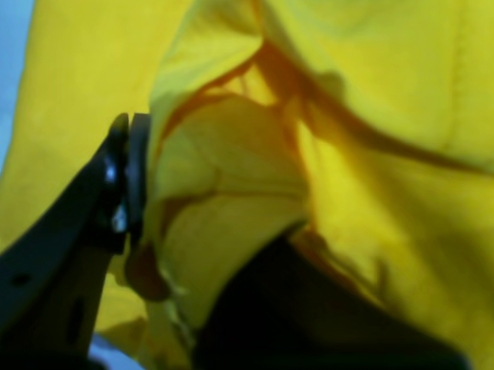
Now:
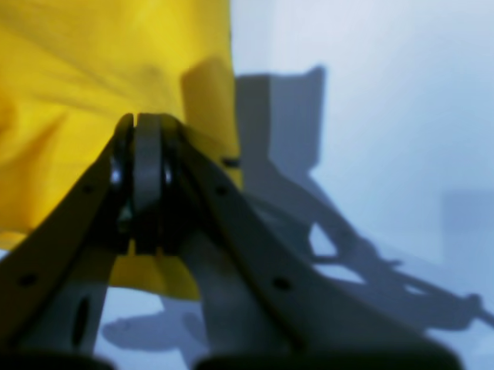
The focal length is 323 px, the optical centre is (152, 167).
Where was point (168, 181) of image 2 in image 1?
moved
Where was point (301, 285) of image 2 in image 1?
on the gripper
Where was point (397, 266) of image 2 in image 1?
out of view
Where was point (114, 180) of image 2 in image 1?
on the gripper
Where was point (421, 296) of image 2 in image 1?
out of view
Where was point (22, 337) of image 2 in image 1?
on the gripper
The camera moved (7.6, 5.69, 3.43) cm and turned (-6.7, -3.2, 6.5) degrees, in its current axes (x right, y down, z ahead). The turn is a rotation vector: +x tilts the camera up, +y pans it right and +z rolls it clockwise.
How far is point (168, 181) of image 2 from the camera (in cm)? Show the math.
In image 1: it moved, so can't triangulate
Depth ~ 9.1 cm
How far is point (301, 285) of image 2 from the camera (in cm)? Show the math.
In image 1: it moves with the camera, so can't triangulate
Depth ~ 5.8 cm
